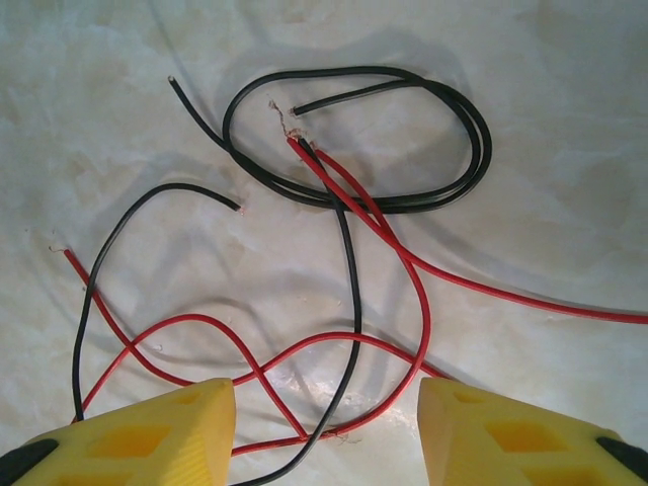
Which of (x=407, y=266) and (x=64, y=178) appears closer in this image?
(x=407, y=266)

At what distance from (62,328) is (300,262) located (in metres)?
0.156

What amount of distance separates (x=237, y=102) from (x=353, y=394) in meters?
0.146

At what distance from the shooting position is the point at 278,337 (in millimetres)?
192

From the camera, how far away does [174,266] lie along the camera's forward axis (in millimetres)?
206

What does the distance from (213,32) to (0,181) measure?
0.163m

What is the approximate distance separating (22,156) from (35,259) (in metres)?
0.061

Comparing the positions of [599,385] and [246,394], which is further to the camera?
[246,394]

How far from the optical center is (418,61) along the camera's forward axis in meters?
0.164

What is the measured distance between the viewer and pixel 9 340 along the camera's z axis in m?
0.246

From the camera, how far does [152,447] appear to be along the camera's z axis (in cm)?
7.3

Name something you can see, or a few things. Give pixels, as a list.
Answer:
- black cable [457, 103]

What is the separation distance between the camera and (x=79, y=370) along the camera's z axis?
23.1 cm

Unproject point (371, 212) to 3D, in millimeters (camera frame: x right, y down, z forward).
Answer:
(20, -15, 173)

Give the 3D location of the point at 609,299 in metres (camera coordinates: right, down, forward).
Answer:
(0.109, 0.020, 0.150)

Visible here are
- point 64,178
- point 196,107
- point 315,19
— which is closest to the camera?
point 315,19

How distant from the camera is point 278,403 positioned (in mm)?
188

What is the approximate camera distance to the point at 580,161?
0.150 m
